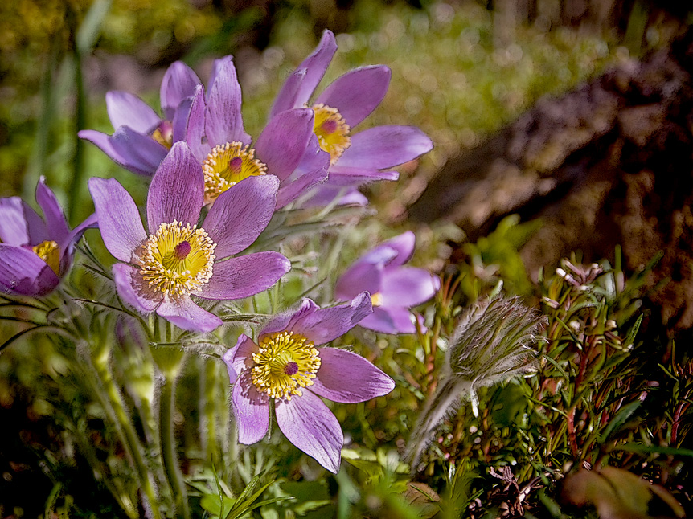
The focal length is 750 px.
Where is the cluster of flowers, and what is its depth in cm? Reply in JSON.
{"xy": [225, 223], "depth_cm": 21.4}
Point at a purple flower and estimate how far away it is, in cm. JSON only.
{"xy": [187, 243], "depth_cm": 21.3}
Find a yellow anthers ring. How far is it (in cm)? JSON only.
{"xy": [175, 259], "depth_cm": 21.2}
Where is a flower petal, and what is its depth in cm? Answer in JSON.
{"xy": [244, 275], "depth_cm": 20.8}
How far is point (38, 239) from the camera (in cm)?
23.3
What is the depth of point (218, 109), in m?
0.22
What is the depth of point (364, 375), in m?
0.22
